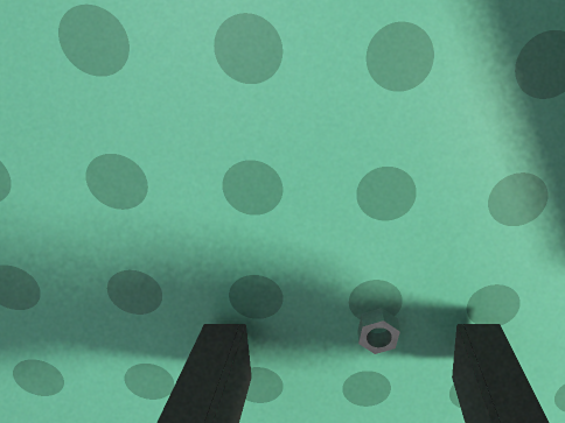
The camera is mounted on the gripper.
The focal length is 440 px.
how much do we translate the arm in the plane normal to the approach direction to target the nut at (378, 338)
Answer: Right by 1 centimeter, up by 0 centimeters
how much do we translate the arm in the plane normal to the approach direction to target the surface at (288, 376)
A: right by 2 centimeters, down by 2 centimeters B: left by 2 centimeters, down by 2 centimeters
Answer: B
